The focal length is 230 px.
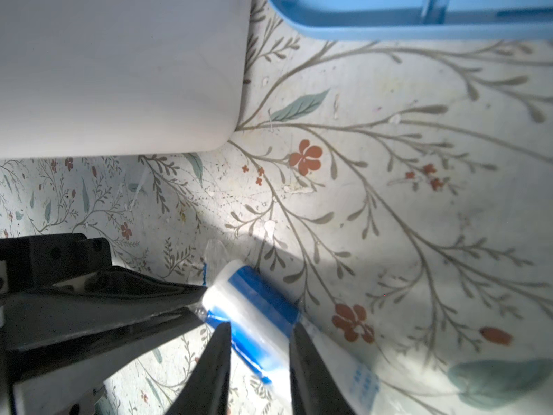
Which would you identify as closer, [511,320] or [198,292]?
[511,320]

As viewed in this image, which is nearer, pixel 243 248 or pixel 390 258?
pixel 390 258

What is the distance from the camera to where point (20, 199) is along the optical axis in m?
0.290

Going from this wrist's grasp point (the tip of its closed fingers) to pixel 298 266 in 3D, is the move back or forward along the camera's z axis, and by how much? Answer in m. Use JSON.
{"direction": "forward", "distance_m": 0.026}

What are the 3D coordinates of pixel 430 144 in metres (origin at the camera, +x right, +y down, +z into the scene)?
(0.057, -0.022, 0.091)

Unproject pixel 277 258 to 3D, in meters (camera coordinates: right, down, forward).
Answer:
(0.000, 0.025, 0.126)

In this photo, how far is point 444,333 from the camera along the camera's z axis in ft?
0.319

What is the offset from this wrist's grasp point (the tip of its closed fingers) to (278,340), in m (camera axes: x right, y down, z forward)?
(0.008, 0.005, 0.008)

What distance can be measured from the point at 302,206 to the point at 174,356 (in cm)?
15.6

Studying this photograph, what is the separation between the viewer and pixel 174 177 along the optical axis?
153 millimetres

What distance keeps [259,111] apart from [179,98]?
0.155 ft

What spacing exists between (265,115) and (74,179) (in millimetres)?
216

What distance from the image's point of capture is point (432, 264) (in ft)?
0.315

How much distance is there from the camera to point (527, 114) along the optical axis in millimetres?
79

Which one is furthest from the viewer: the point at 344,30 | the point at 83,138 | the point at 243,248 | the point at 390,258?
the point at 243,248

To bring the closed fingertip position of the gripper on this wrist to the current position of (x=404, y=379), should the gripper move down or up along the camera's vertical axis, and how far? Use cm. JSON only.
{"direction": "down", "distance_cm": 2.1}

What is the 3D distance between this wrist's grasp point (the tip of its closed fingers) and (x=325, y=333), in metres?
0.041

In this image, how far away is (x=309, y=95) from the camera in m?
0.107

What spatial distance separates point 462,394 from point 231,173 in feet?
0.443

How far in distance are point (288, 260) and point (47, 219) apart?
307 millimetres

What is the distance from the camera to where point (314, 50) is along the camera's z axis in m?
0.103

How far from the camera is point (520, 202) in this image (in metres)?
0.083

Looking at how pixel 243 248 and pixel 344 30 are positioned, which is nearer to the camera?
pixel 344 30

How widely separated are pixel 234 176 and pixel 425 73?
95mm

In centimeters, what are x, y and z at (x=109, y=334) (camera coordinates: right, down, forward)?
(-8.7, 6.2, 11.6)

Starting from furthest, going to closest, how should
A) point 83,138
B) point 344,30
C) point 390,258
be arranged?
point 390,258 > point 344,30 > point 83,138

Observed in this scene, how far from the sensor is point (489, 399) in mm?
94
